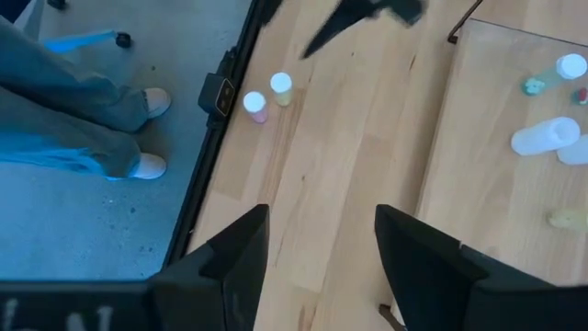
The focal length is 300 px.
Tell me how much farther the gripper must advance to line up with the white cap seen at (571, 65). No need to be exact.
Answer:
10 in
Which way in the onboard image, up or down, gets the tool pointing at the yellowish bottle seen at (280, 83)?
Answer:
up
Which way and how far, horizontally and vertically, to line the fingers up with the white cap seen at (571, 65)? No need to be exact.
Answer:
11 in right; 2 in up
Along the approach direction, how far must the gripper still advance to reach the yellowish bottle seen at (280, 83)? No need to be exact.
Answer:
12 in
